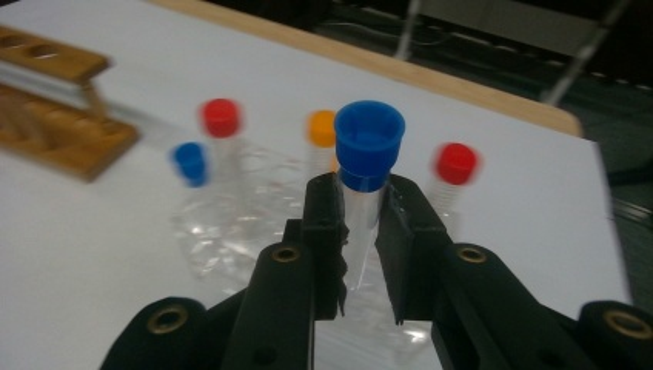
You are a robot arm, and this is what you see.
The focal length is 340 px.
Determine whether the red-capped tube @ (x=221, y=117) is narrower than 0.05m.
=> yes
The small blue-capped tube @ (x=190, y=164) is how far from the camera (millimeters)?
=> 156
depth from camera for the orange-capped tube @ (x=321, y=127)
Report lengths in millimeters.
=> 176
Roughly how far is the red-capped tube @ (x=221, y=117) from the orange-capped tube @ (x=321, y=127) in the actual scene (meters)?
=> 0.050
